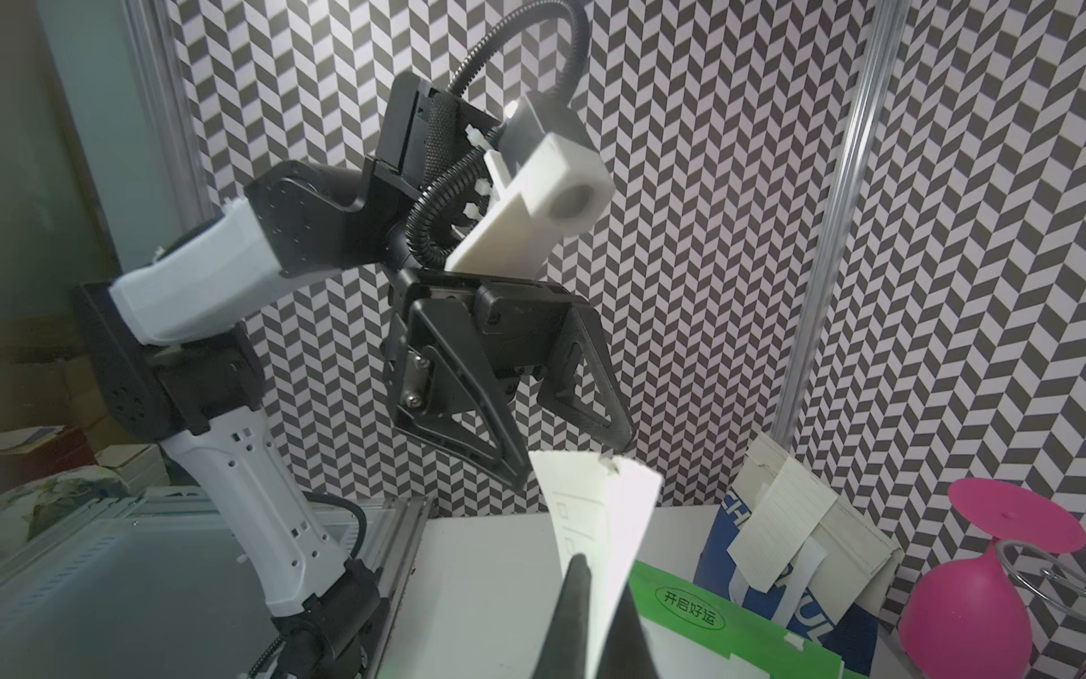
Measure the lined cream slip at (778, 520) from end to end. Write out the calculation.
Physical size ≈ 13.6 cm
Edges: (740, 571), (813, 474)
Size in pixels = √((813 − 740)² + (571 − 474)²) = 121 px
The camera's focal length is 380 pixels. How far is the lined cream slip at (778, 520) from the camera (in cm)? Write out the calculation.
Depth = focal length × physical size / size in pixels = 380 × 13.6 / 121 = 42.7 cm
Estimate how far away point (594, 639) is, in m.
0.063
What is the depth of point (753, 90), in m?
0.585
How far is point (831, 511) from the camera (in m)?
0.384
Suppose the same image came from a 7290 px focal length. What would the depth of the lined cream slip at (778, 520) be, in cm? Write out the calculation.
Depth = focal length × physical size / size in pixels = 7290 × 13.6 / 121 = 819.4 cm
